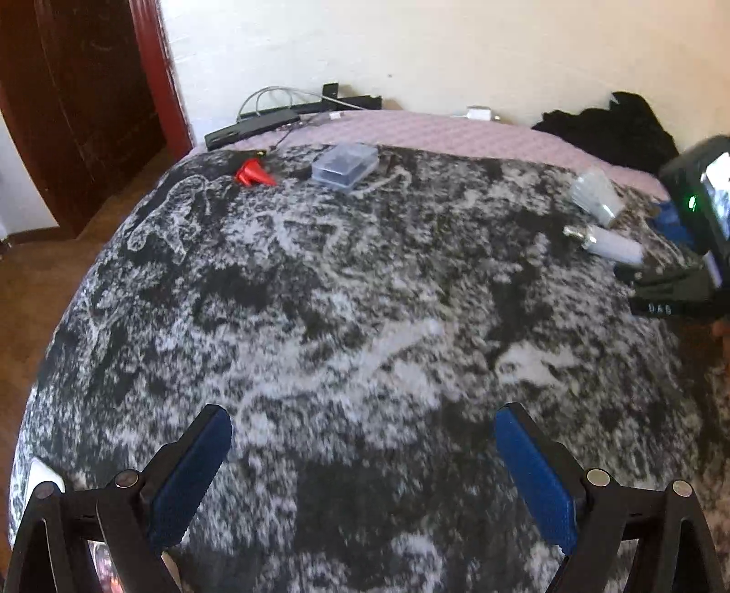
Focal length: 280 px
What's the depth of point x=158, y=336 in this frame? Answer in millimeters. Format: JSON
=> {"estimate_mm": 246}
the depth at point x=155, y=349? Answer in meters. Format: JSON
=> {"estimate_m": 0.237}
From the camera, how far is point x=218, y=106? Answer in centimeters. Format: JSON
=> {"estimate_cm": 58.2}
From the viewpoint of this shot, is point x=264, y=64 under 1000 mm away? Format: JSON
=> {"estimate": true}
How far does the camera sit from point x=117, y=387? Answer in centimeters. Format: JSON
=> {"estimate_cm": 21.2}
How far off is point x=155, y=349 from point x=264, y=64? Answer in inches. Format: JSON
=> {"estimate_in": 25.1}
